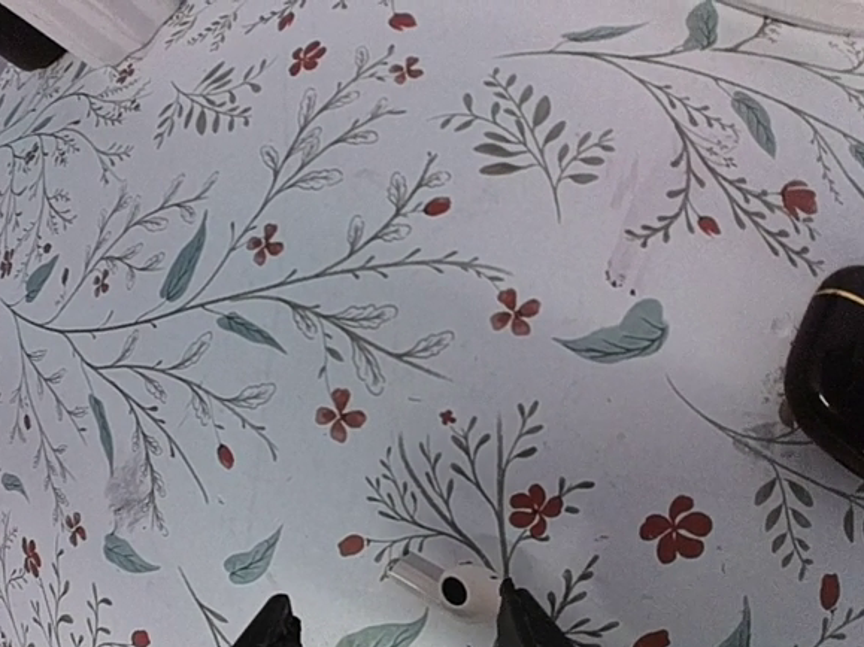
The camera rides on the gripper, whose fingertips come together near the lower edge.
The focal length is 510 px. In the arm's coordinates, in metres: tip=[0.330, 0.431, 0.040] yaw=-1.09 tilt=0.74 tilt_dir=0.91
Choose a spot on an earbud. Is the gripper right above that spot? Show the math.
Earbud: at (464, 589)
Spot straight below the gripper: (439, 582)
Gap right in the picture ≈ 0.007 m
Gap up in the picture ≈ -0.001 m
Picture right, in the arm's axes = (cos(yaw), sin(yaw)) = (cos(-1.09), sin(-1.09)) = (0.462, -0.887)
Picture up, in the arm's axes = (-sin(yaw), cos(yaw)) = (0.887, 0.462)
Move = gap right * picture right + gap up * picture up = 0.007 * (0.462, -0.887) + (-0.001) * (0.887, 0.462) = (0.002, -0.007) m
New position = tip + move = (0.330, 0.431) + (0.002, -0.007) = (0.332, 0.424) m
Length of the move = sqrt(0.002^2 + (-0.007)^2) = 0.007 m
Lined up (within 0.02 m)? 0.007 < 0.02, so yes
